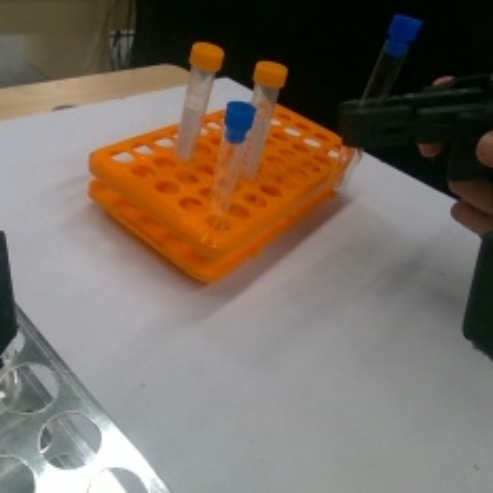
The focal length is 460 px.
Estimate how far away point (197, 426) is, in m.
0.24
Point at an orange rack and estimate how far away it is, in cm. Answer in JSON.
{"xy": [151, 189], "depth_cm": 30.4}
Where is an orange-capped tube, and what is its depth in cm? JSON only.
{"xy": [208, 53], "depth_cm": 29.5}
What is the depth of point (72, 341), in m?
0.26
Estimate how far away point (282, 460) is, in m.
0.23
